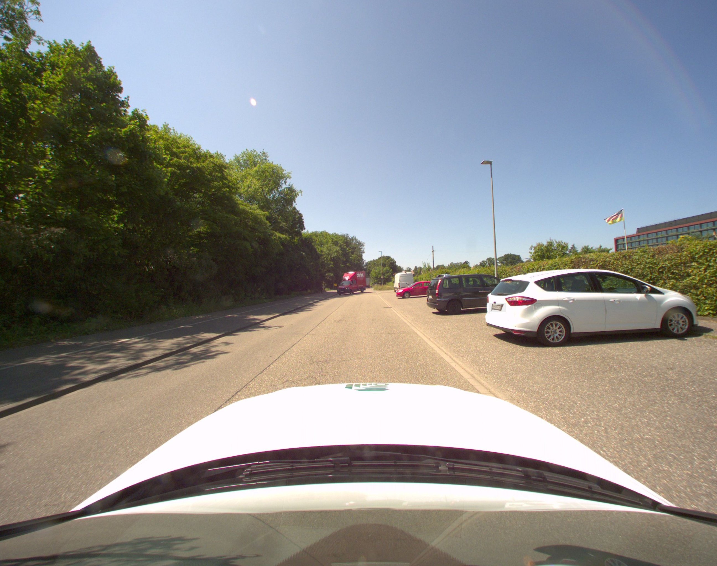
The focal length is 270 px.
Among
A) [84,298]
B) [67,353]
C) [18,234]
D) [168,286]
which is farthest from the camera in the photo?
[168,286]

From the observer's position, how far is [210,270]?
16546 millimetres

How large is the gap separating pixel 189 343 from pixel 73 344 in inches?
131

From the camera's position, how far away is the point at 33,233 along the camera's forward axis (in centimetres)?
835

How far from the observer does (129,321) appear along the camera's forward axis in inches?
429

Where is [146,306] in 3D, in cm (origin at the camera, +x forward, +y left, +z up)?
(1200, 971, -109)

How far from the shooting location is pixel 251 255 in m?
23.2

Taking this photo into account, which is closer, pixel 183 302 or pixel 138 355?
pixel 138 355

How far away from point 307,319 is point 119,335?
6.52 metres

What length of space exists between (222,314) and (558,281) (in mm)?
15458

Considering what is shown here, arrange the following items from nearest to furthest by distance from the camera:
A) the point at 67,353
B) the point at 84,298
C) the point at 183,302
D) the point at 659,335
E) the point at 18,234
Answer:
the point at 659,335
the point at 67,353
the point at 18,234
the point at 84,298
the point at 183,302

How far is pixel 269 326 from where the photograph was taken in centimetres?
1105

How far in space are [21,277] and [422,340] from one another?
13204mm

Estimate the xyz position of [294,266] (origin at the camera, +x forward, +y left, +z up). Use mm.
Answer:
(39197, 10126, 2104)

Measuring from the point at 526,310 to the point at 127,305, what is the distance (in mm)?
14452

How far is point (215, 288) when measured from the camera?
19052 millimetres

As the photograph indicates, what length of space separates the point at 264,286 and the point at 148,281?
1219cm

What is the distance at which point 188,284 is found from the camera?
50.9 ft

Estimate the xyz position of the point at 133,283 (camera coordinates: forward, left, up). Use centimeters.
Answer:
(1354, 1163, -9)

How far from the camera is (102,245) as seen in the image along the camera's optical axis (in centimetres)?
1010

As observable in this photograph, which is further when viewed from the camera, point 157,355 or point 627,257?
point 627,257

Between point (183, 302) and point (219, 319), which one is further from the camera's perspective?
point (183, 302)

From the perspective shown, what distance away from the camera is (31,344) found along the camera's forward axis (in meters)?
7.62
